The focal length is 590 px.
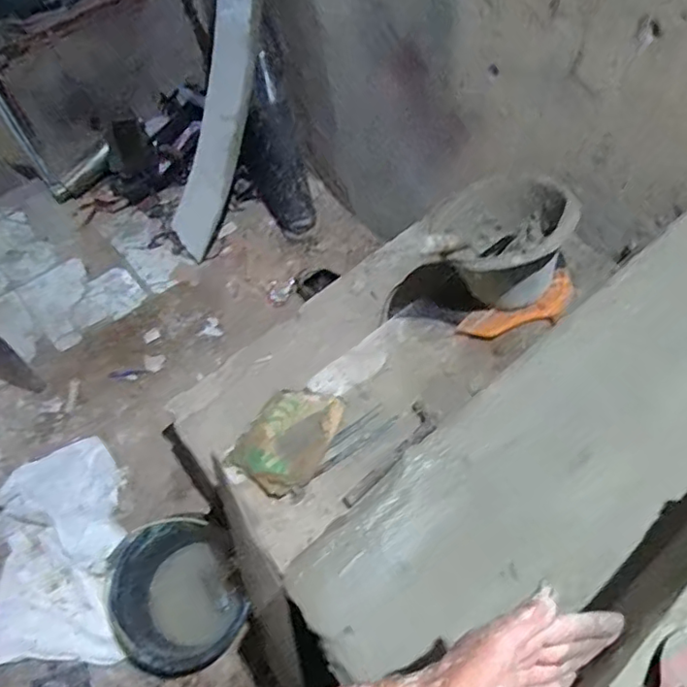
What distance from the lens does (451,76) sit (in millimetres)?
1214

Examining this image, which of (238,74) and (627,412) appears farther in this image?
(238,74)

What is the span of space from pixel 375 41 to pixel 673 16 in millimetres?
776

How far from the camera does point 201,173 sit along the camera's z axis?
1.794 metres

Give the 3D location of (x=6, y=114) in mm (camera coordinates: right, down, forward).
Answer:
(-1203, -816, 2099)

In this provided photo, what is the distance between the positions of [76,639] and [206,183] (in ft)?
4.135

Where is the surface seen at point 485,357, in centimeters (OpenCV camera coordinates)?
(26.4, 2.6, 108.1)

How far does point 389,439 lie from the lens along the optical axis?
3.350 ft

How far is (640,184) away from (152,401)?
1.325 m

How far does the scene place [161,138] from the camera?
2003 millimetres

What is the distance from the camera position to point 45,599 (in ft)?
4.536

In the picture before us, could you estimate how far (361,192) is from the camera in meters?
1.819

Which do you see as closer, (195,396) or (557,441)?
(557,441)

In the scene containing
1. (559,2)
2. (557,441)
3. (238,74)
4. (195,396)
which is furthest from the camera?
(238,74)

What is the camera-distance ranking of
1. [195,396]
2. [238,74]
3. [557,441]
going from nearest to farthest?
[557,441]
[195,396]
[238,74]

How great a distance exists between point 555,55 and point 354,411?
2.349ft

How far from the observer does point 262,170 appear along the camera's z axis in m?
1.916

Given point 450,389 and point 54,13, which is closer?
point 450,389

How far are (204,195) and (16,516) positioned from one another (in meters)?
1.042

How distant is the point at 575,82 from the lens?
1.008 metres

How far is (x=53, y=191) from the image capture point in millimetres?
2033

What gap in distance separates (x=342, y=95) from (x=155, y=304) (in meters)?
0.841

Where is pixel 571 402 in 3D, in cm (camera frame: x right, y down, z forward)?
(30.7, 7.9, 78.6)
